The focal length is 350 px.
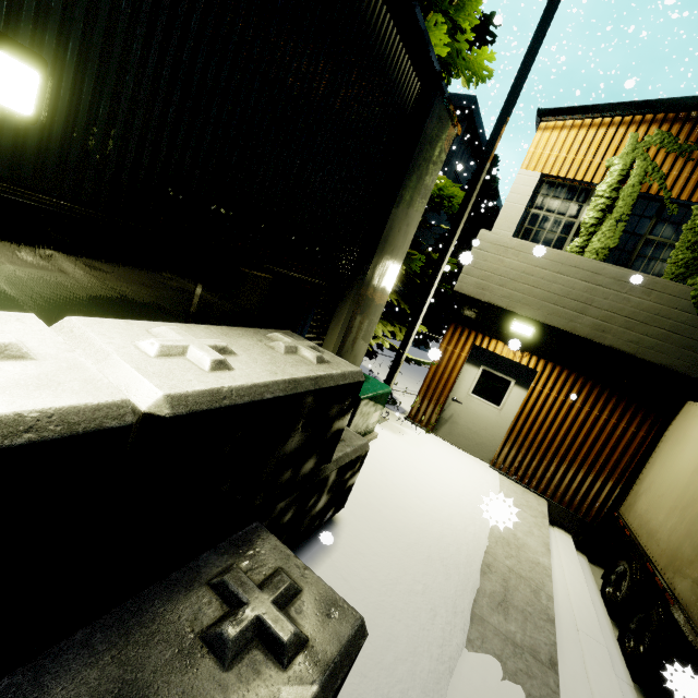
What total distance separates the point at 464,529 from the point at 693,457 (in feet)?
12.5

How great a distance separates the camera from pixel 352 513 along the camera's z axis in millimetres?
4531

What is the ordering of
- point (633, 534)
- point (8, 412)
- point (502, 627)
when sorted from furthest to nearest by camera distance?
point (633, 534)
point (502, 627)
point (8, 412)

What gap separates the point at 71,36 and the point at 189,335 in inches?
57.6

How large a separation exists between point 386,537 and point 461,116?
87.3 ft

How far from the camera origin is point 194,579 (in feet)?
5.92

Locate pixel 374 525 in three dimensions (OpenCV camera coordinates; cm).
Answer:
(33, 226, 447)

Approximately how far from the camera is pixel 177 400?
1483 mm

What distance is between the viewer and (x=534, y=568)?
16.8 ft

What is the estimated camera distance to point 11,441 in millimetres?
1003

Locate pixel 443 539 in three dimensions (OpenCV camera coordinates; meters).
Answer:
(1.26, 2.55, 4.67)

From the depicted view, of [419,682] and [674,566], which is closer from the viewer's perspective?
[419,682]

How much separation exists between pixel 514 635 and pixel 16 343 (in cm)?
506

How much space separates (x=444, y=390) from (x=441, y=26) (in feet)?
23.8

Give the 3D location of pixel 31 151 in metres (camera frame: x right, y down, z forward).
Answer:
(-1.50, -0.93, 1.65)

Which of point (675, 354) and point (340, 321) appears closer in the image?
point (340, 321)

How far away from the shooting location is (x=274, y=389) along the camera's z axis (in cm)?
202

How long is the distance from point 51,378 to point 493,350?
27.0 feet

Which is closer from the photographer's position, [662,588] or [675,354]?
[662,588]

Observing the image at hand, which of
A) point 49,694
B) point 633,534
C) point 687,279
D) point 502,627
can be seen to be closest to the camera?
point 49,694

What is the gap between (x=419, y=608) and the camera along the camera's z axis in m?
3.48

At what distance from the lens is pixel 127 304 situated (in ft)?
8.01

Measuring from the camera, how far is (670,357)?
6.54m
